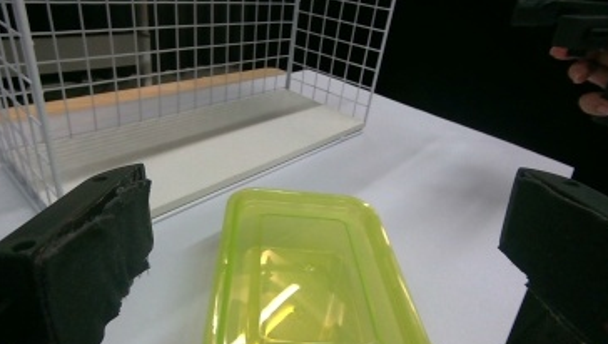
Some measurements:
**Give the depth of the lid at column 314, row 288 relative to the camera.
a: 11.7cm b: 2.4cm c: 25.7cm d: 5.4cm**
c: 25.7cm

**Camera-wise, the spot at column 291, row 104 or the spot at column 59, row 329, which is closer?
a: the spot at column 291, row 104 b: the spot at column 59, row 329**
b: the spot at column 59, row 329

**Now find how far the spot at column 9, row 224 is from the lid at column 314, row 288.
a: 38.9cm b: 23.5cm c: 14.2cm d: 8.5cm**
b: 23.5cm

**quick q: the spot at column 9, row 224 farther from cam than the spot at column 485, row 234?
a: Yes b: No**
b: No

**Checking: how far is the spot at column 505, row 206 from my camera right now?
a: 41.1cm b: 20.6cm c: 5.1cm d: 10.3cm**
a: 41.1cm

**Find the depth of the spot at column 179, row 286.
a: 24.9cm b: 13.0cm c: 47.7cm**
a: 24.9cm

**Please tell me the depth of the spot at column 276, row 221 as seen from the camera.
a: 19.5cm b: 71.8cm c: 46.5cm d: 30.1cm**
d: 30.1cm

